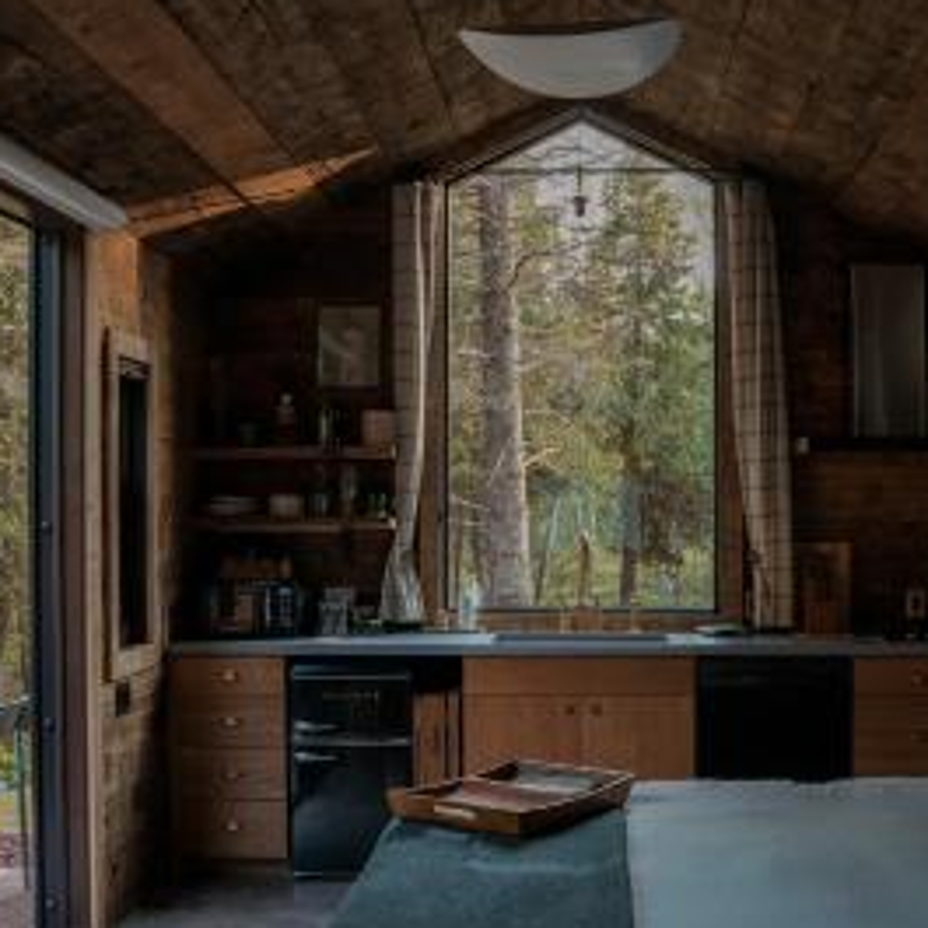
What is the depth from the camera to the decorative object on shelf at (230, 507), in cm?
544.5
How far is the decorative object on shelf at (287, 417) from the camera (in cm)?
554.3
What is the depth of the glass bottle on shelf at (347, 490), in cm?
548.4
